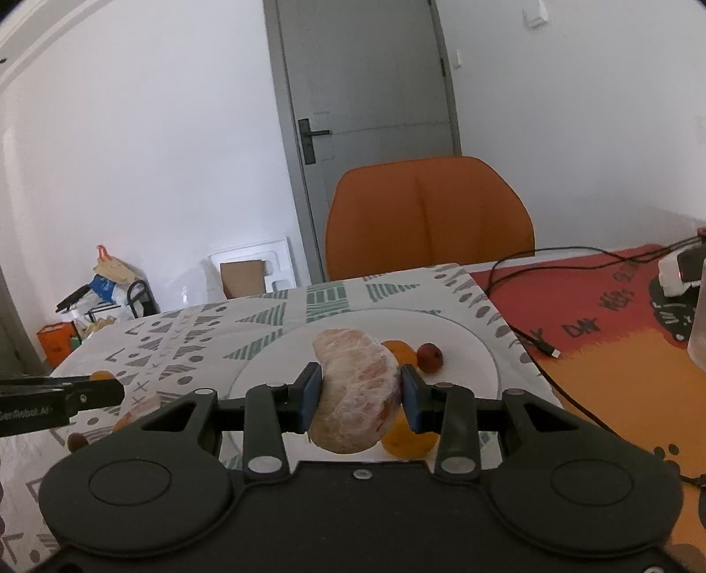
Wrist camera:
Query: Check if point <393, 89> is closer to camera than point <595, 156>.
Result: no
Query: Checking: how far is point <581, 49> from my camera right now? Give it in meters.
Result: 0.537
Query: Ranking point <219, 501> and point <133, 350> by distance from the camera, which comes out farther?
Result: point <133, 350>
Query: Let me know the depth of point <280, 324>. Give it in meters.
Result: 0.412
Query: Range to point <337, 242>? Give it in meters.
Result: 0.687
